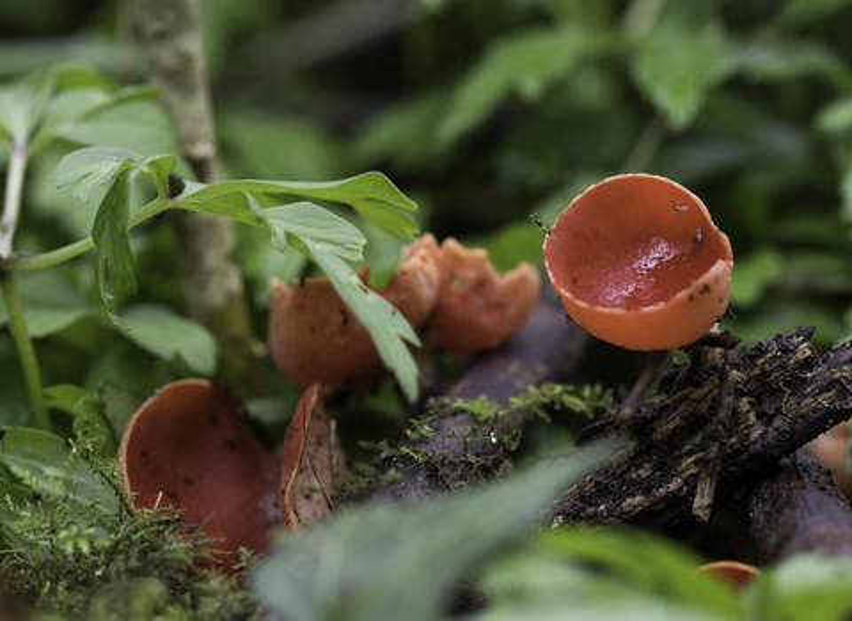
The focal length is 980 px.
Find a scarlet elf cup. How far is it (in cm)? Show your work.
Location: (639, 263)
Edges: (560, 217), (725, 309)
Apparent size = sqrt((725 - 560)**2 + (309 - 217)**2) = 189 px
Actual size ~ 3.7 cm
Distance = focal length * actual size / apparent size = 980 * 3.7 / 189 = 19.2 cm
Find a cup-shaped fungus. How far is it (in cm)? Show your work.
Location: (203, 465)
Edges: (146, 401), (267, 545)
Apparent size = sqrt((267 - 146)**2 + (545 - 401)**2) = 188 px
Actual size ~ 4.1 cm
Distance = focal length * actual size / apparent size = 980 * 4.1 / 188 = 21.4 cm
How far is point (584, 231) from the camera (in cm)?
19.3
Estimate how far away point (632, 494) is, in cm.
18.3
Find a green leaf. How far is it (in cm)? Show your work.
Location: (343, 190)
Edges: (189, 188), (416, 204)
Apparent size = sqrt((416 - 189)**2 + (204 - 188)**2) = 228 px
Actual size ~ 4.6 cm
Distance = focal length * actual size / apparent size = 980 * 4.6 / 228 = 19.8 cm
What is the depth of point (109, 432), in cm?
21.1
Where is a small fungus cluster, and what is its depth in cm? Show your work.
Location: (421, 295)
Edges: (268, 341), (538, 281)
Apparent size = sqrt((538 - 268)**2 + (341 - 281)**2) = 277 px
Actual size ~ 6.3 cm
Distance = focal length * actual size / apparent size = 980 * 6.3 / 277 = 22.3 cm
